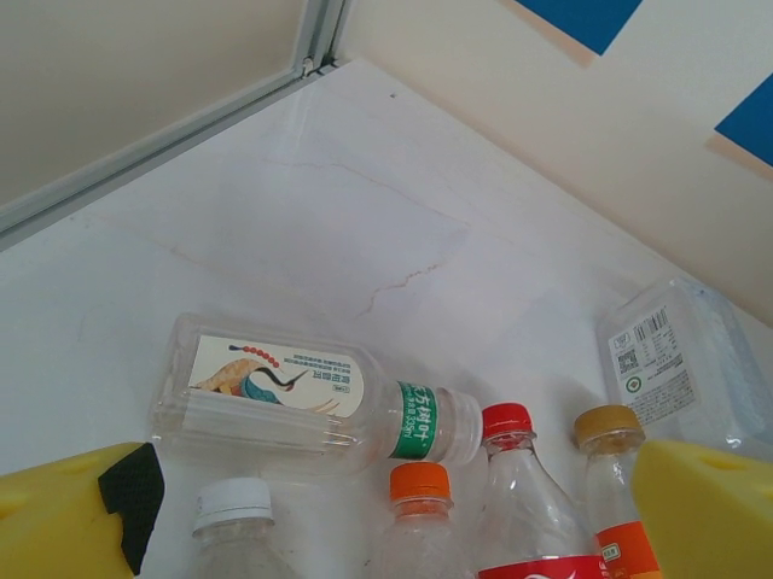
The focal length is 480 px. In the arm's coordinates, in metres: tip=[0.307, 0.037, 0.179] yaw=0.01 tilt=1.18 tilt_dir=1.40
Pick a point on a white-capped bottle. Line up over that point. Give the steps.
White-capped bottle: pixel (236, 507)
Going straight down, the gripper lands at: (273, 568)
Gap right in the picture ≈ -0.018 m
Gap up in the picture ≈ 0.021 m
Picture right, in the arm's axes = (cos(yaw), sin(yaw)) = (cos(0.01), sin(0.01)) = (1.000, 0.010)
Picture up, in the arm's axes = (-sin(yaw), cos(yaw)) = (-0.010, 1.000)
Move = gap right · picture right + gap up · picture up = -0.018 · (1.000, 0.010) + 0.021 · (-0.010, 1.000) = (-0.018, 0.021) m
New position = tip + move = (0.307, 0.037) + (-0.018, 0.021) = (0.289, 0.058) m
Distance to move = √((-0.018)² + 0.021²) = 0.028 m
Lined up to begin with (within 0.02 m)? 0.028 ≥ 0.02, so no
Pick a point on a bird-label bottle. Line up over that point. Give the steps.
Bird-label bottle: pixel (290, 392)
Going straight down, the gripper lands at: (273, 568)
Gap right in the picture ≈ -0.005 m (measured parallel to the ground, though from here the point appears right of the landing spot)
Gap up in the picture ≈ 0.066 m
Picture right, in the arm's axes = (cos(yaw), sin(yaw)) = (cos(0.01), sin(0.01)) = (1.000, 0.010)
Picture up, in the arm's axes = (-sin(yaw), cos(yaw)) = (-0.010, 1.000)
Move = gap right · picture right + gap up · picture up = -0.005 · (1.000, 0.010) + 0.066 · (-0.010, 1.000) = (-0.006, 0.066) m
New position = tip + move = (0.307, 0.037) + (-0.006, 0.066) = (0.301, 0.103) m
Distance to move = √((-0.006)² + 0.066²) = 0.066 m
Lined up to begin with (within 0.02 m)? 0.066 ≥ 0.02, so no
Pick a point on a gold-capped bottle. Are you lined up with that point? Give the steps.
Gold-capped bottle: pixel (608, 446)
Going straight down, the gripper lands at: (273, 568)
Gap right in the picture ≈ 0.202 m
Gap up in the picture ≈ 0.081 m
Picture right, in the arm's axes = (cos(yaw), sin(yaw)) = (cos(0.01), sin(0.01)) = (1.000, 0.010)
Picture up, in the arm's axes = (-sin(yaw), cos(yaw)) = (-0.010, 1.000)
Move = gap right · picture right + gap up · picture up = 0.202 · (1.000, 0.010) + 0.081 · (-0.010, 1.000) = (0.201, 0.083) m
New position = tip + move = (0.307, 0.037) + (0.201, 0.083) = (0.508, 0.120) m
Distance to move = √(0.201² + 0.083²) = 0.217 m
Lined up (within 0.02 m)? 0.217 ≥ 0.02, so no
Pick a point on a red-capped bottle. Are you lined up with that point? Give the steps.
Red-capped bottle: pixel (513, 483)
Going straight down, the gripper lands at: (273, 568)
Gap right in the picture ≈ 0.116 m
Gap up in the picture ≈ 0.046 m
Picture right, in the arm's axes = (cos(yaw), sin(yaw)) = (cos(0.01), sin(0.01)) = (1.000, 0.010)
Picture up, in the arm's axes = (-sin(yaw), cos(yaw)) = (-0.010, 1.000)
Move = gap right · picture right + gap up · picture up = 0.116 · (1.000, 0.010) + 0.046 · (-0.010, 1.000) = (0.116, 0.047) m
New position = tip + move = (0.307, 0.037) + (0.116, 0.047) = (0.423, 0.084) m
Distance to move = √(0.116² + 0.047²) = 0.125 m
Lined up (within 0.02 m)? 0.125 ≥ 0.02, so no
